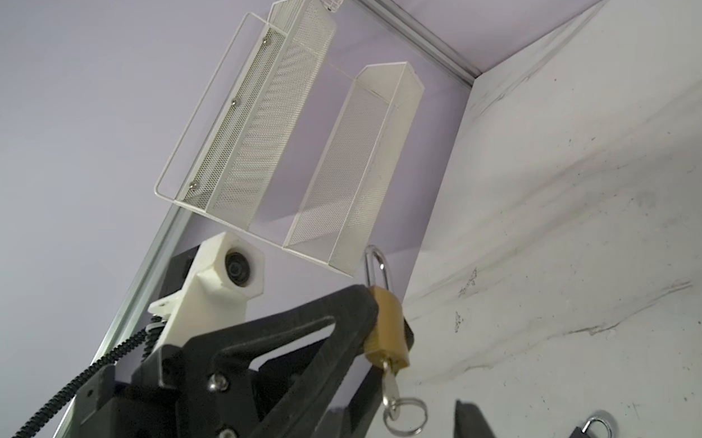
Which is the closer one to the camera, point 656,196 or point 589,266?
point 656,196

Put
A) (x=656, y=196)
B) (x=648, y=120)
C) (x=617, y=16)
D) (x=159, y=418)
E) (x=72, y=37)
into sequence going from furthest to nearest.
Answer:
1. (x=72, y=37)
2. (x=617, y=16)
3. (x=648, y=120)
4. (x=656, y=196)
5. (x=159, y=418)

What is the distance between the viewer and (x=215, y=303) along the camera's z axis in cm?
21.0

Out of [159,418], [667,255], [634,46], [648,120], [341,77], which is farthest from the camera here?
[341,77]

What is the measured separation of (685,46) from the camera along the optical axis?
0.35 metres

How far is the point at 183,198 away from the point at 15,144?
20.5 centimetres

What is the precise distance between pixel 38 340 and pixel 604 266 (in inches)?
27.40

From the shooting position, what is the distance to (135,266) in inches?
23.33

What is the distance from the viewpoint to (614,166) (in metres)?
0.38

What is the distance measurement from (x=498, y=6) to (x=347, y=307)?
0.67 meters

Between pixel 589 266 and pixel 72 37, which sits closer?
pixel 589 266

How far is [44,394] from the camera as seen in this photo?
1.828 feet

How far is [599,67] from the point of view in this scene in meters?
0.45

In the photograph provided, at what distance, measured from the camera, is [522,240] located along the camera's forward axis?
46.3 centimetres

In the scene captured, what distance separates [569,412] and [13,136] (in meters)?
0.73

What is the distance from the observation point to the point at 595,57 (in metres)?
0.47

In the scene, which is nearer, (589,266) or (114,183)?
(589,266)

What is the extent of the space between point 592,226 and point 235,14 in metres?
0.62

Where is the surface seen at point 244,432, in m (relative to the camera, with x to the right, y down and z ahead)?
(-0.036, 0.070, 0.140)

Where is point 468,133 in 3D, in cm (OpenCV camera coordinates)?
(23.1, -15.6, 70.9)

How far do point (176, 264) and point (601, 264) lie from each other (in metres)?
0.37

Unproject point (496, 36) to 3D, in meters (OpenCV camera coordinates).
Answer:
(0.282, -0.330, 0.690)

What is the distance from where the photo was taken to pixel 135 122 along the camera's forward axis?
59.9 cm
